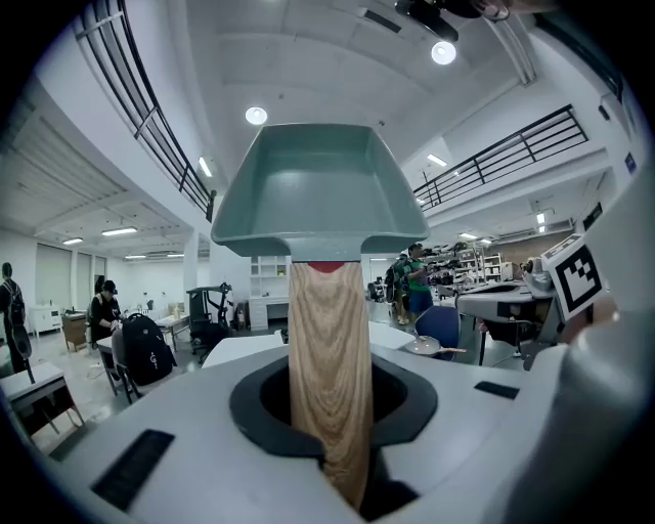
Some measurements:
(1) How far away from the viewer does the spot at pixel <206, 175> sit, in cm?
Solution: Maybe 500.3 centimeters.
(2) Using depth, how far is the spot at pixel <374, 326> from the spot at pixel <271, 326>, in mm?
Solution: Approximately 3138 millimeters.
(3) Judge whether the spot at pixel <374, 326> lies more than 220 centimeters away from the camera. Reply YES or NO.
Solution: NO.
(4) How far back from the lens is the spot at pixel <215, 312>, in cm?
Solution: Somewhere near 254.2 centimeters.
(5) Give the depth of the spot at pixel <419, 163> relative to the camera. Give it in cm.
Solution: 481.5 centimeters, roughly.
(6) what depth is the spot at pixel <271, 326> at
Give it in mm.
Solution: It's about 3508 millimeters away.
